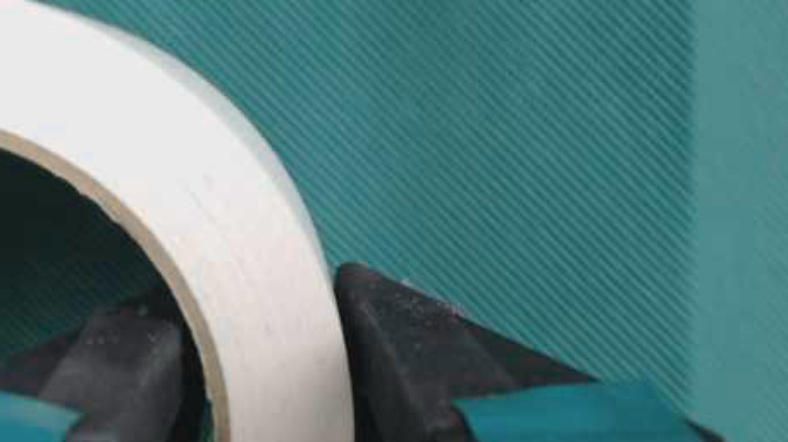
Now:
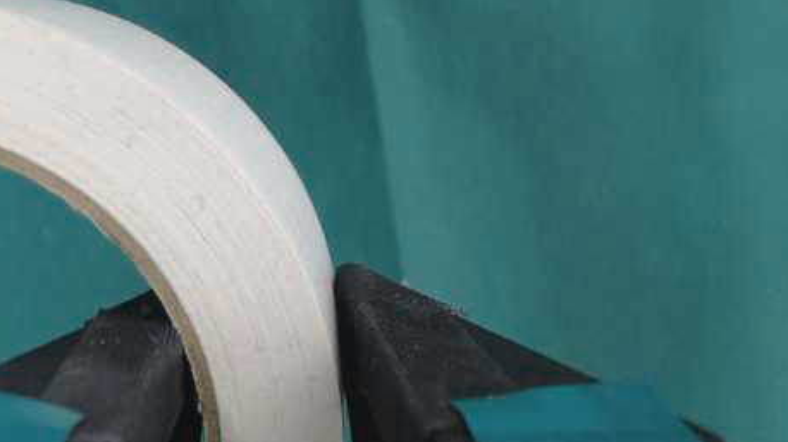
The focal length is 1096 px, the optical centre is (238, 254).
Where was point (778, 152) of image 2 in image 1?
out of view
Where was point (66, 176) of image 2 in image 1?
moved
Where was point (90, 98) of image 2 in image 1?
moved
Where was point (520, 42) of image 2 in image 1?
out of view
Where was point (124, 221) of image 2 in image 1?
moved
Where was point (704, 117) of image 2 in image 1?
out of view
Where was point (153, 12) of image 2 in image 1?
out of view
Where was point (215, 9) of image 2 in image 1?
out of view
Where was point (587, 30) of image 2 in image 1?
out of view
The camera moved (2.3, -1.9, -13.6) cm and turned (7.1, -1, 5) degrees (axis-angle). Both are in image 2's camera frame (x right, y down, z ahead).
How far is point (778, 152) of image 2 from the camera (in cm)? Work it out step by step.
Match in image 1: out of view, so can't triangulate
Estimated depth ≈ 32.3 cm
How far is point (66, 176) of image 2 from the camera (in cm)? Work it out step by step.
Match in image 1: it moved, so can't triangulate
Estimated depth ≈ 11.8 cm
